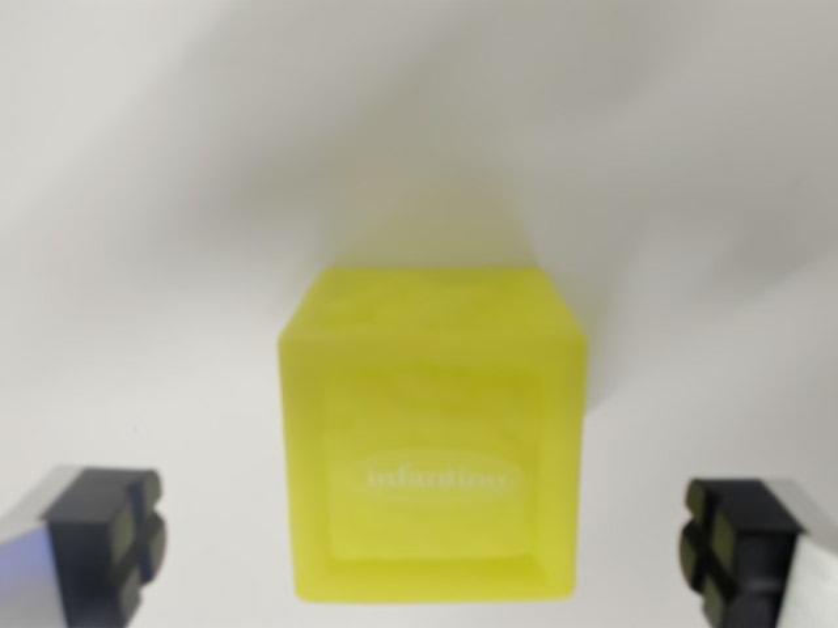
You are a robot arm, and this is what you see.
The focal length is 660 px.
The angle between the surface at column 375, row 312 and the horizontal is 88°.
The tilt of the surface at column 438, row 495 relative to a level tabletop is 2°.
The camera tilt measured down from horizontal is 74°.
